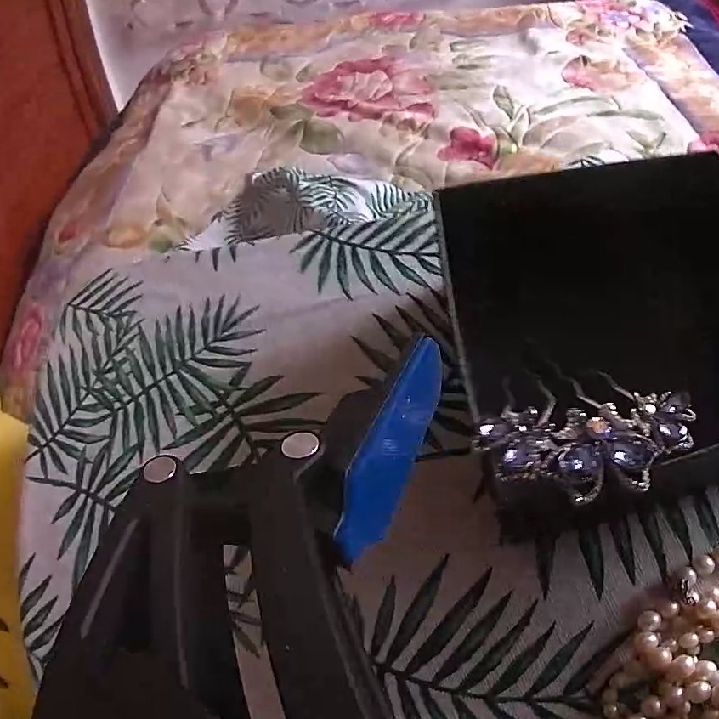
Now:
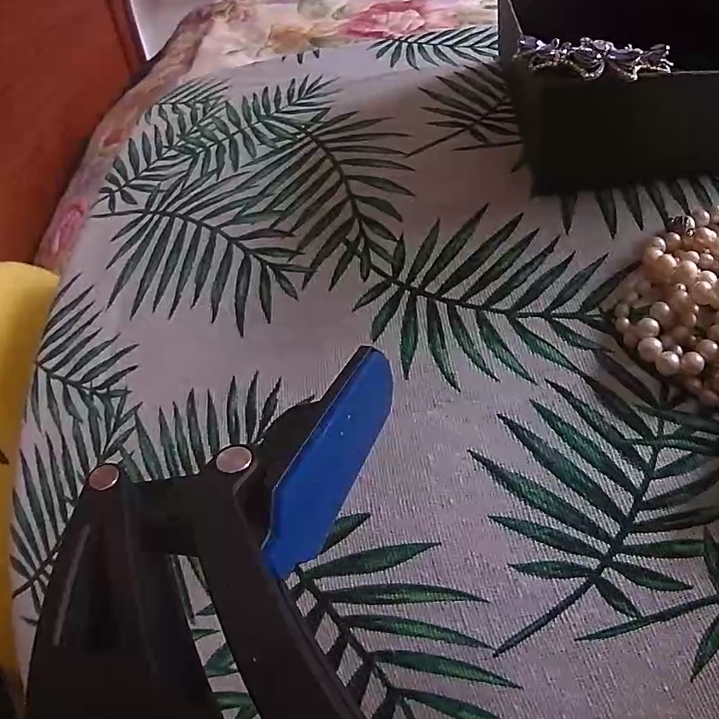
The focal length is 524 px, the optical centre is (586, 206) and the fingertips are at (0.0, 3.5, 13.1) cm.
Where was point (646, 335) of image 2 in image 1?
out of view
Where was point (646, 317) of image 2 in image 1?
[636, 714]
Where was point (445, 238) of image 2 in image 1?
[404, 603]
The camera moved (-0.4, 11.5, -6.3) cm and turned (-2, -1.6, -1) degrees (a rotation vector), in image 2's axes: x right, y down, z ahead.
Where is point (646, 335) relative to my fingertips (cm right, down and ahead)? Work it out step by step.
In image 1: out of view, so can't triangulate
Depth ≈ 16.5 cm
Right of the camera = (x - centre x) * depth / focal length = (646 - 586) * 16.5 / 524 = 1.9 cm
Down from the camera = (y - centre y) * depth / focal length = (335 - 206) * 16.5 / 524 = 4.1 cm
Offset = (right, down, depth) - fingertips = (1.9, 4.1, 16.5) - (0.0, 3.5, 13.1) = (1.9, 0.6, 3.4) cm
Between the fingers? no
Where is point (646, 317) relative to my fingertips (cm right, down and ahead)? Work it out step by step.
In image 1: (636, 714)
Lens distortion: too large to triangulate
Depth ≈ 16.7 cm
Right of the camera = (x - centre x) * depth / focal length = (646 - 586) * 16.7 / 524 = 1.9 cm
Down from the camera = (y - centre y) * depth / focal length = (317 - 206) * 16.7 / 524 = 3.5 cm
Offset = (right, down, depth) - fingertips = (1.9, 3.5, 16.7) - (0.0, 3.5, 13.1) = (1.9, 0.0, 3.6) cm
Between the fingers? no
